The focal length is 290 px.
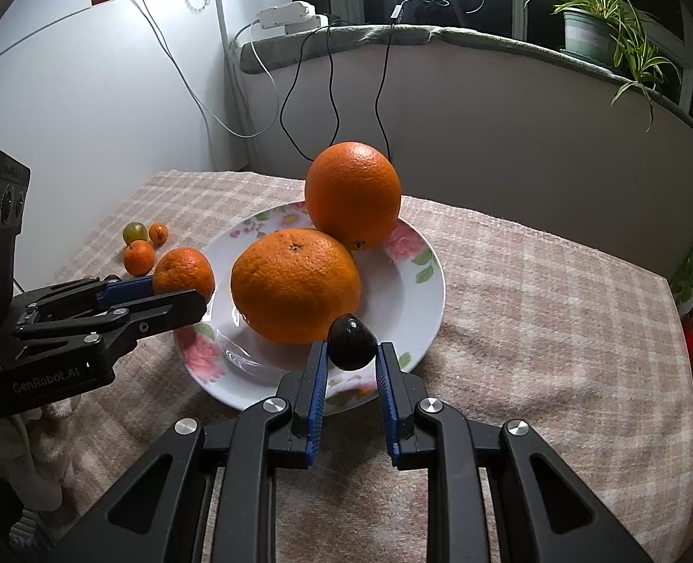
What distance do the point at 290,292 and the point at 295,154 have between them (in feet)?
1.90

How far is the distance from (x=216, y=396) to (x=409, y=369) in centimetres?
9.8

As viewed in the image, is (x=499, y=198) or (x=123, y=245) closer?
(x=123, y=245)

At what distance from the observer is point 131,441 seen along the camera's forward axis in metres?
0.13

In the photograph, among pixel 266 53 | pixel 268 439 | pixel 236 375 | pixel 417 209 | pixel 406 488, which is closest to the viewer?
pixel 268 439

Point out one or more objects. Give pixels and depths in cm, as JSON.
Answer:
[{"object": "mandarin", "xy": [184, 272], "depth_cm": 14.2}, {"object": "dark plum", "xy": [351, 342], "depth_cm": 11.7}, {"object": "white flowered plate", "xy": [422, 300], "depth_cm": 17.2}]

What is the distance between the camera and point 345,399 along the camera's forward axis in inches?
5.02

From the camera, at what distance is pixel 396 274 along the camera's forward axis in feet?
0.65

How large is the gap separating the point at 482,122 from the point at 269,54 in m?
0.45

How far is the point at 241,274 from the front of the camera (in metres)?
0.15

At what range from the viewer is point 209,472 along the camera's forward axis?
0.202 feet

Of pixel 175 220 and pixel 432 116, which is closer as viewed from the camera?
pixel 175 220

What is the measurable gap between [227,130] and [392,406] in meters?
0.73

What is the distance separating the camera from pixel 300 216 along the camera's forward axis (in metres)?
0.24

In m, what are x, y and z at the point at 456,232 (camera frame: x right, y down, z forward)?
(0.102, -0.046, 0.252)

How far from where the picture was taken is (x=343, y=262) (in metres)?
0.16

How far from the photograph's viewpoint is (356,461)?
132mm

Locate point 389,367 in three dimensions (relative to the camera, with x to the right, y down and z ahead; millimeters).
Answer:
(15, 31, 100)
